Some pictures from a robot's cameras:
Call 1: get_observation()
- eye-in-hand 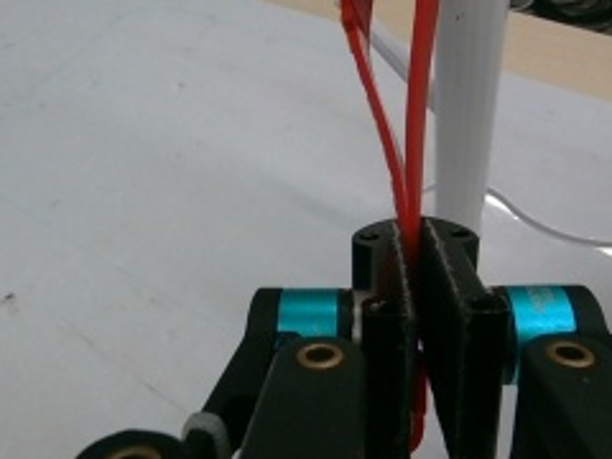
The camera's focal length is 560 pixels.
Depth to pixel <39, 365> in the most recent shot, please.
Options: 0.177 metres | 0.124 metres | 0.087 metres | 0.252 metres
0.252 metres
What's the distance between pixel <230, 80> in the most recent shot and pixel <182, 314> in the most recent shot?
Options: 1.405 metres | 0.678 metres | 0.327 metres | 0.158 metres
0.158 metres
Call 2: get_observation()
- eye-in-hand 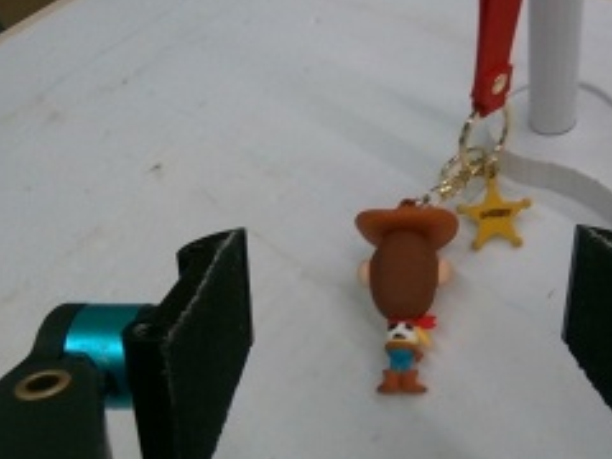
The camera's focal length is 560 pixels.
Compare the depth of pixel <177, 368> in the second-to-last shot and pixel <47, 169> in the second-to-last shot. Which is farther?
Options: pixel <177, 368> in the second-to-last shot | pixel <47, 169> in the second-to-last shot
pixel <47, 169> in the second-to-last shot
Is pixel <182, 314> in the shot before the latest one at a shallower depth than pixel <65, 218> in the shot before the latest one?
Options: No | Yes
Yes
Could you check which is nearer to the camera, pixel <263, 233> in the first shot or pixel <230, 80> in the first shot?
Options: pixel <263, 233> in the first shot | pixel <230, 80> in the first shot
pixel <263, 233> in the first shot
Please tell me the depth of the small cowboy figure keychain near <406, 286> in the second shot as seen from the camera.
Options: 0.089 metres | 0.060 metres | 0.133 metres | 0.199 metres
0.199 metres
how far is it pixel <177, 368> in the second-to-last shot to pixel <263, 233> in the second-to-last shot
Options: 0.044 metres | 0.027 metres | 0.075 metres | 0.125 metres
0.075 metres
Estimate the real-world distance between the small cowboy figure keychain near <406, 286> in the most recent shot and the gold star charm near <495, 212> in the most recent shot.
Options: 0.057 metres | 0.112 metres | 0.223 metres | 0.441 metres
0.057 metres
